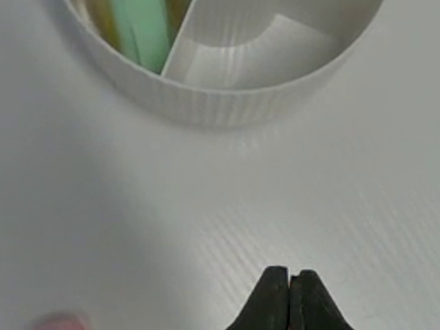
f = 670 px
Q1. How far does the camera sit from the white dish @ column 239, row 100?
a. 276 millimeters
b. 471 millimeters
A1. a

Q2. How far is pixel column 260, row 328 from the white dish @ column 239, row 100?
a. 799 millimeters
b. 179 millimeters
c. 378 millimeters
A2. b

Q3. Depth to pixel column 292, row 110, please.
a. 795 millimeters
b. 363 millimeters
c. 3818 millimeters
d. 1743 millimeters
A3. b

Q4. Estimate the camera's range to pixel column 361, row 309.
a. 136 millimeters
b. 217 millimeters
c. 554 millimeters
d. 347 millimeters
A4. d

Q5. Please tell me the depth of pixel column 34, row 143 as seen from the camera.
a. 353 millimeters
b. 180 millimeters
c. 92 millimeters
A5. a

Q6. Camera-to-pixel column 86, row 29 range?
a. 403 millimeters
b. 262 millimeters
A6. b

